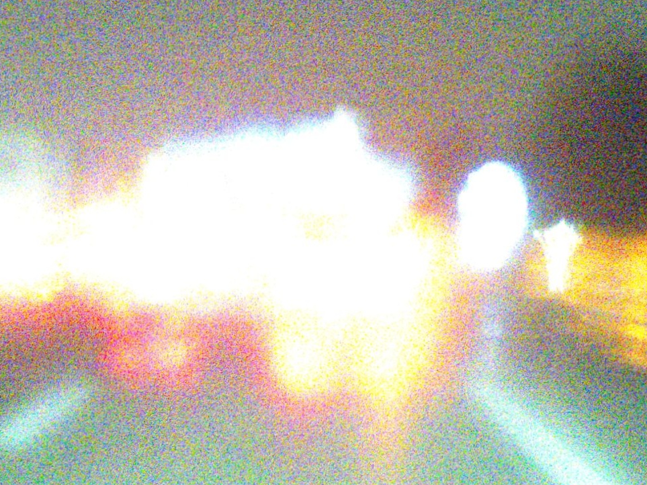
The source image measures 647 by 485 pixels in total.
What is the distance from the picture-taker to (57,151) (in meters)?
55.8

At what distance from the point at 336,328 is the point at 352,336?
0.86ft

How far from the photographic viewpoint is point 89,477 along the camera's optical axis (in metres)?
14.2

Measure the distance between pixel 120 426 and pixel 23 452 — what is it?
6.43 feet

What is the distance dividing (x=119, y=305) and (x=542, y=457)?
119ft

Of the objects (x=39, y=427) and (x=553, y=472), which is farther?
(x=39, y=427)

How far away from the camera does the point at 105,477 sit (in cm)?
1415

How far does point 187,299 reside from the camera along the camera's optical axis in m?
51.6

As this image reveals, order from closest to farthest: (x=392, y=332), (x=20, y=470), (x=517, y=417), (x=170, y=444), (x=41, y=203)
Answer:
(x=20, y=470) < (x=170, y=444) < (x=517, y=417) < (x=392, y=332) < (x=41, y=203)

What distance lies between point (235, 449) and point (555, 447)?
7.71 feet

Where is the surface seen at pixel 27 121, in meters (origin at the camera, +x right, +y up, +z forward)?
(-7.14, 2.90, 55.65)

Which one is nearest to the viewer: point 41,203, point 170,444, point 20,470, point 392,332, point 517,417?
point 20,470

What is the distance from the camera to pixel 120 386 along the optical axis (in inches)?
854

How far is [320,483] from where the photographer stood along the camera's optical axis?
13880 mm

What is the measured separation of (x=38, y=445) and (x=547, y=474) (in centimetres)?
390

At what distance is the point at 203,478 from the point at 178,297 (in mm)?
37450

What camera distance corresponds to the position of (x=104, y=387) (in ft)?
70.6

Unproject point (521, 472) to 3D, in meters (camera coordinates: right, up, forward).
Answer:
(1.25, -1.45, 14.60)

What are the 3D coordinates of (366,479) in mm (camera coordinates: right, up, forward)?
(263, -1432, 13994)

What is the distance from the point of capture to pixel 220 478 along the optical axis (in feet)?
46.7

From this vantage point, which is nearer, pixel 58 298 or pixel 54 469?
pixel 54 469

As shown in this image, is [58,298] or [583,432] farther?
[58,298]

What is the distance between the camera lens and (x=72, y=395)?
20417 millimetres
